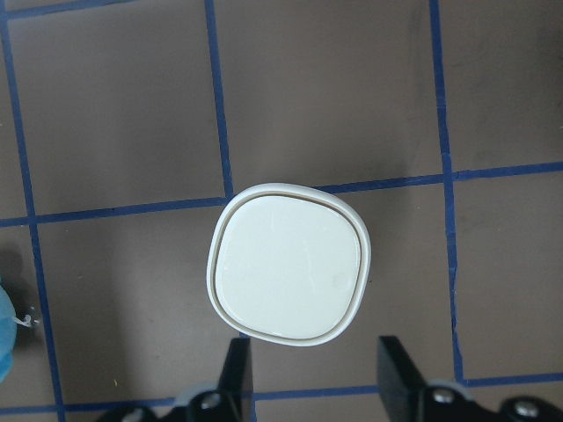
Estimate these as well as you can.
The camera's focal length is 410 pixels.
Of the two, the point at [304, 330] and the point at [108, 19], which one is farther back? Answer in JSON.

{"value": "point at [108, 19]"}

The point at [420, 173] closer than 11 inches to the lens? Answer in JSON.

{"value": false}

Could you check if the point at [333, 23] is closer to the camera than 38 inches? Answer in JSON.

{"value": true}

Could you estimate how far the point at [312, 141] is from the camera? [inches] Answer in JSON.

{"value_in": 18}

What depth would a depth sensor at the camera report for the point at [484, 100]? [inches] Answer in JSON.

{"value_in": 17}

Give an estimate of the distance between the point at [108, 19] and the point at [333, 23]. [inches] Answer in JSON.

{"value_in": 10}

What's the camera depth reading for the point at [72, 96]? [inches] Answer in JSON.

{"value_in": 18}

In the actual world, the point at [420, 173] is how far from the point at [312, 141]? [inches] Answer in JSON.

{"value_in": 5}

